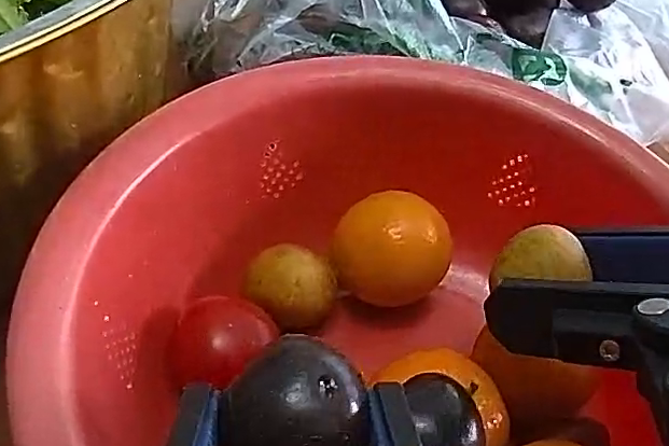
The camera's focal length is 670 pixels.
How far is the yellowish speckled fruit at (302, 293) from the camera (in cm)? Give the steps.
Actual span ~ 2.7 cm
Opposite edges: (259, 255), (327, 315)
Span in the image = sqrt((327 - 259)**2 + (315 - 255)**2) = 91 px
Depth = focal length * actual span / span in the image = 670 * 2.7 / 91 = 19.9 cm
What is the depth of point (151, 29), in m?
0.192
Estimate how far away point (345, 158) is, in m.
0.215
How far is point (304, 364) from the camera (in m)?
0.114
